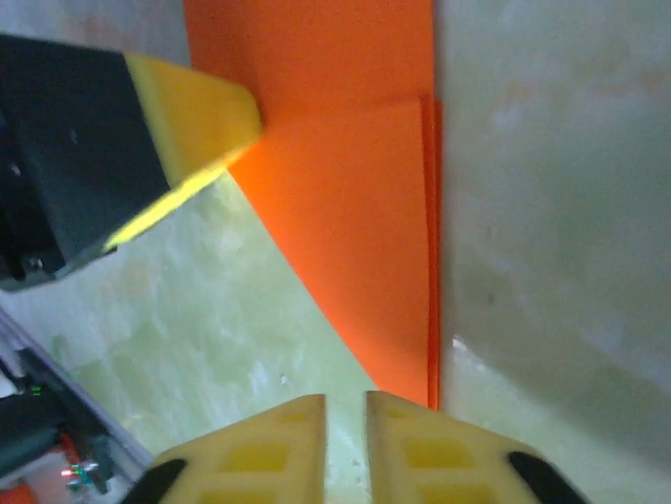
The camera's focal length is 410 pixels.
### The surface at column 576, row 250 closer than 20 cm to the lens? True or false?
true

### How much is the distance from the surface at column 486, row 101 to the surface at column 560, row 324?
roughly 5.2 cm

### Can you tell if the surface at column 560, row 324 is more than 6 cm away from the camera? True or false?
true

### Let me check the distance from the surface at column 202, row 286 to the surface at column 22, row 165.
roughly 8.8 cm

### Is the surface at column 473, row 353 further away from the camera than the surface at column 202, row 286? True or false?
false

